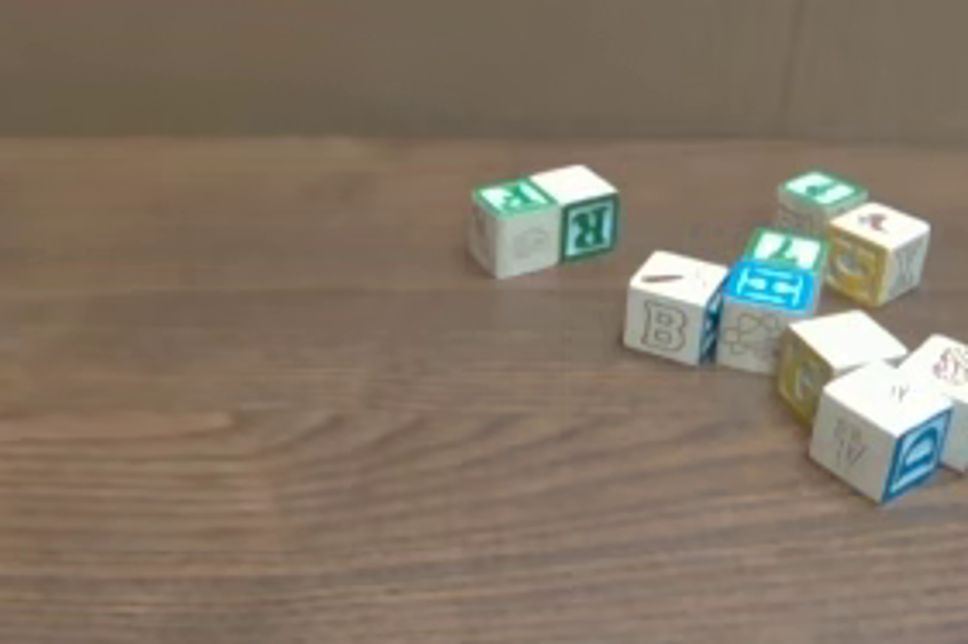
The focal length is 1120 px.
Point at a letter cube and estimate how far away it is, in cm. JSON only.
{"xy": [887, 414], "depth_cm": 34.7}
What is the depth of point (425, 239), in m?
0.512
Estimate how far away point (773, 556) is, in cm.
33.4
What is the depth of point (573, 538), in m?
0.342
